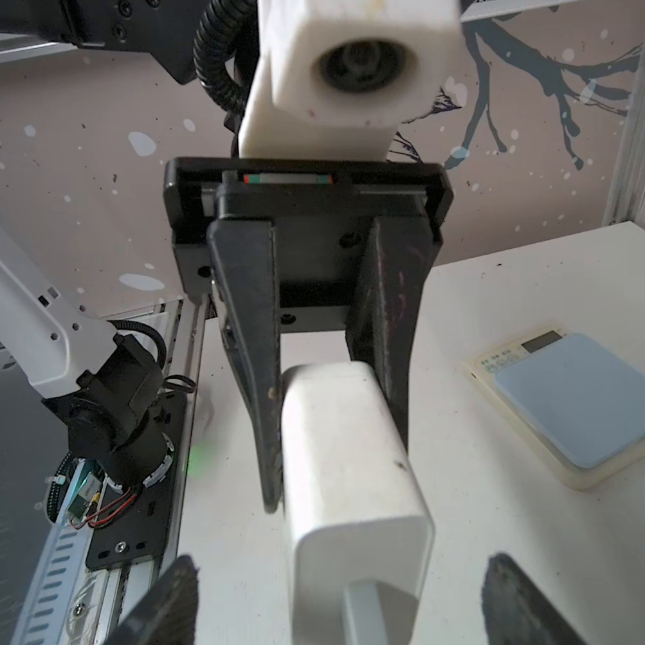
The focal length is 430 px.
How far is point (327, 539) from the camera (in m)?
0.09
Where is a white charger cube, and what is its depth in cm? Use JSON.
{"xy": [359, 526], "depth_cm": 8.9}
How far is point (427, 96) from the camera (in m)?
0.09
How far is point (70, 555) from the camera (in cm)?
41.4
